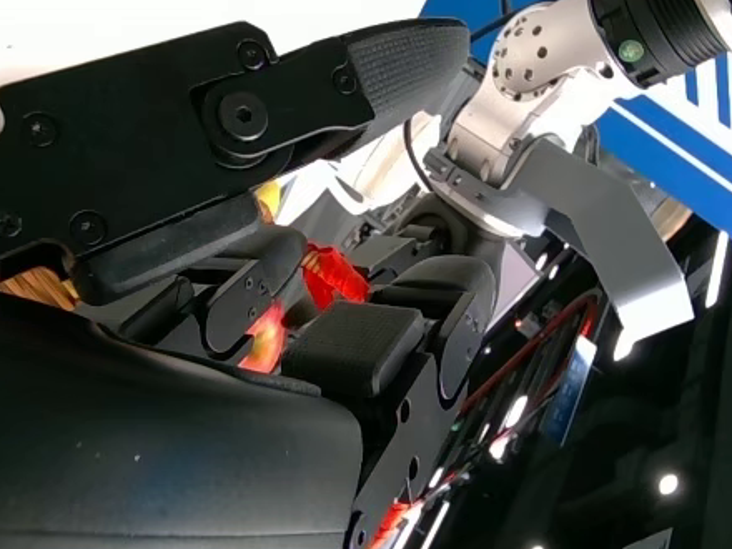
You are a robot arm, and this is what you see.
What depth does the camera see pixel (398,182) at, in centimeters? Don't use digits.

fifty-three centimetres

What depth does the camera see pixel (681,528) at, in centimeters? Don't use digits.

three hundred twelve centimetres

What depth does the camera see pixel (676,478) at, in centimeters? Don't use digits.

three hundred forty centimetres

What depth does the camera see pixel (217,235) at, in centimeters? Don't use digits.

nine centimetres

